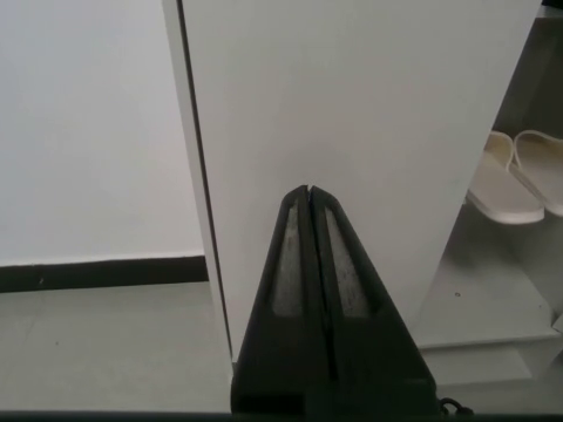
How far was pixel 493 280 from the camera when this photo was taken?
1.842 feet

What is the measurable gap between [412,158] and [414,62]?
7.4cm

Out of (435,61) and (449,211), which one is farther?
(449,211)

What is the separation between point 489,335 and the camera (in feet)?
1.624

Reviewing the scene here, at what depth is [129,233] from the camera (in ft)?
2.099

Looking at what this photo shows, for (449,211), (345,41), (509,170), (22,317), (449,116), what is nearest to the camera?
(345,41)

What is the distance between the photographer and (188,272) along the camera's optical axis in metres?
0.697

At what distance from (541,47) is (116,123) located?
1.858 feet

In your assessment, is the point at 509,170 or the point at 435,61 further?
the point at 509,170

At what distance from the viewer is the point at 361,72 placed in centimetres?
24.8

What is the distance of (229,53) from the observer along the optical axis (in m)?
0.230

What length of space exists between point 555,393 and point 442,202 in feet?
1.512

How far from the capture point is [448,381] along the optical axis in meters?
0.570

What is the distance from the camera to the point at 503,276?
569mm

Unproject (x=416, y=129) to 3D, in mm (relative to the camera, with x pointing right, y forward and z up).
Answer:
(97, 279, 58)

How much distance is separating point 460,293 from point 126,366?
510mm

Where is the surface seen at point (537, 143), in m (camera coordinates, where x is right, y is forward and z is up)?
(0.290, 0.441, 0.076)

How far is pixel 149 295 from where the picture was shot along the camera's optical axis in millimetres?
695

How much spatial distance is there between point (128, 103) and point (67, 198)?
7.64 inches

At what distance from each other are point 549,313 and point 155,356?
571mm

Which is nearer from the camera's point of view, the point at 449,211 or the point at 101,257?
the point at 449,211

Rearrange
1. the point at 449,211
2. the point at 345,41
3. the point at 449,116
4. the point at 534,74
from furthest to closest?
the point at 534,74, the point at 449,211, the point at 449,116, the point at 345,41

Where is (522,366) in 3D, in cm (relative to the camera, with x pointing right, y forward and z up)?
(36.2, 58.1, -23.4)
